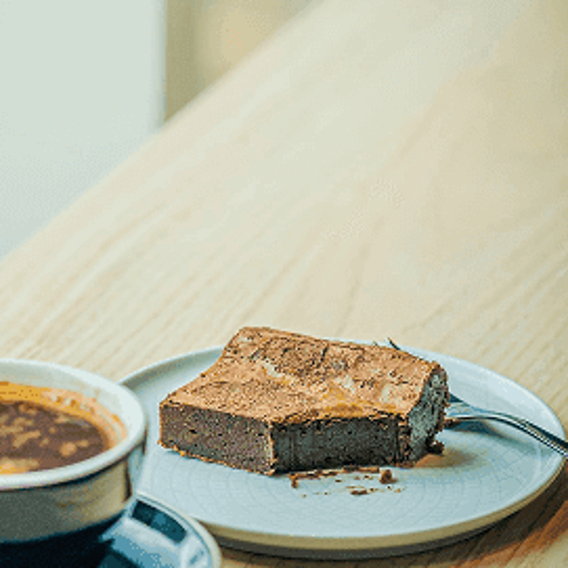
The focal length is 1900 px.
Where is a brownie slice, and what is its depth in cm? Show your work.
Pixel: (307, 405)
Edge pixels: (160, 409), (445, 401)
Span in the image = √((445 - 160)² + (409 - 401)²) = 285 px
Real span ≈ 10.5 cm
Depth = focal length × real span / span in the image = 1900 × 10.5 / 285 = 70.0 cm
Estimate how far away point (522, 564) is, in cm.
64.3
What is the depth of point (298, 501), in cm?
67.4
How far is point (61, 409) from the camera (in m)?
0.61
